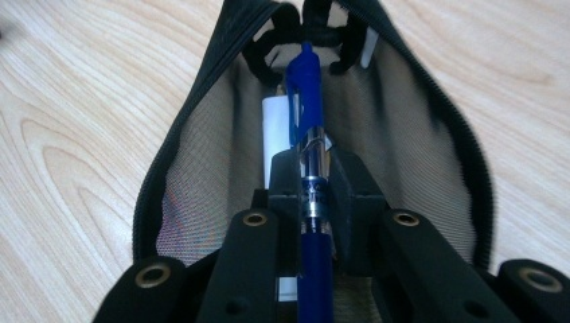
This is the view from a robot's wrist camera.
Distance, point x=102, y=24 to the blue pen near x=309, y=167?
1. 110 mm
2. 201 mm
2. 201 mm
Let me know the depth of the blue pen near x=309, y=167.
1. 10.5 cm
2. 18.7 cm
1. 10.5 cm
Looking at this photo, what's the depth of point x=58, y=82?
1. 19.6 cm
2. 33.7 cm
1. 19.6 cm
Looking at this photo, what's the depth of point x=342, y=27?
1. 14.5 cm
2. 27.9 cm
1. 14.5 cm
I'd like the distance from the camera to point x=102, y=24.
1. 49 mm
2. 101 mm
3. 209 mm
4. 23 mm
3. 209 mm
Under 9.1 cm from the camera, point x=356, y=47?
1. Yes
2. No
2. No
